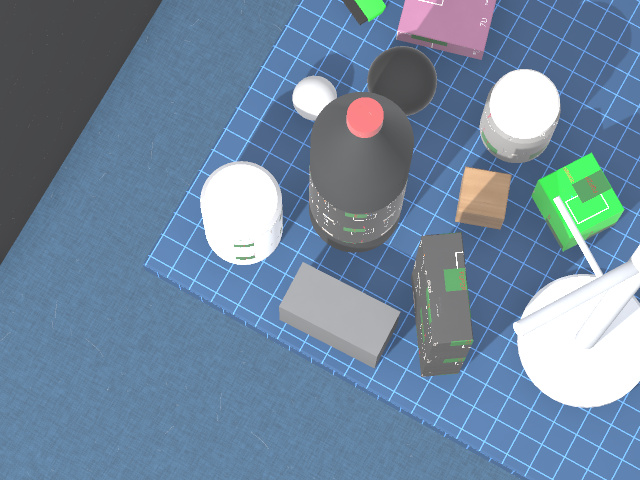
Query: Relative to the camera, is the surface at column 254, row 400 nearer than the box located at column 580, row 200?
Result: No
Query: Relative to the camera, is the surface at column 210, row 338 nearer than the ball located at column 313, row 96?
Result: No
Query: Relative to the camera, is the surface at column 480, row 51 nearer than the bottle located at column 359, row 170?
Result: No
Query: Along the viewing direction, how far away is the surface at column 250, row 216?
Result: 6.2 ft
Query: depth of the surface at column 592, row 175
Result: 6.4 ft
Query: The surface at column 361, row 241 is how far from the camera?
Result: 6.4 ft
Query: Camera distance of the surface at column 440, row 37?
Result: 6.6 ft
